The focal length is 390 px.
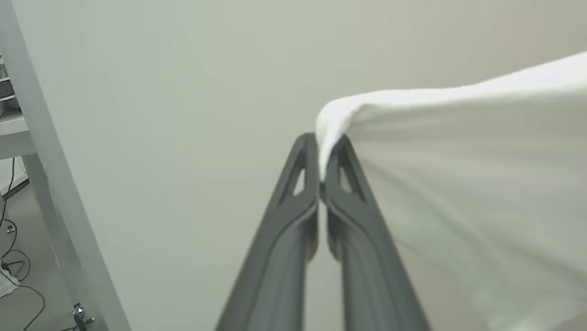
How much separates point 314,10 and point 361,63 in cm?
6.2

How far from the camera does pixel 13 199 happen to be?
2208 millimetres

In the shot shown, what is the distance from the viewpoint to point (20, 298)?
4.390 feet

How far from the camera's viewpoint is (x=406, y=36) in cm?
32.5

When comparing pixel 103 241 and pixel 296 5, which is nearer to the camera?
pixel 296 5

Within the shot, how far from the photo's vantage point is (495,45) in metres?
0.327

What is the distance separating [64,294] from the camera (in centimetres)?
132.5

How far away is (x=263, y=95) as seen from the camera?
0.348 meters

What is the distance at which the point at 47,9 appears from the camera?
320 mm

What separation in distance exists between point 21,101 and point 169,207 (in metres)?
0.167

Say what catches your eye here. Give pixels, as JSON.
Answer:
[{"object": "white frame post", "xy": [32, 146]}]

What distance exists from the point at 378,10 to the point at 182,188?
9.71 inches

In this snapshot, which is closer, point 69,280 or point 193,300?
point 193,300

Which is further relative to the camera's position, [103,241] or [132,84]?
[103,241]

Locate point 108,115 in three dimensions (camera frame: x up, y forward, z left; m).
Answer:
(0.046, 0.357, 0.170)

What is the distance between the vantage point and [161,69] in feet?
1.114

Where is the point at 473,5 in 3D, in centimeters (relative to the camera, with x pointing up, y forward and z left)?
(13.8, 31.5, -15.6)

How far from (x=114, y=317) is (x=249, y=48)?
1.095 feet
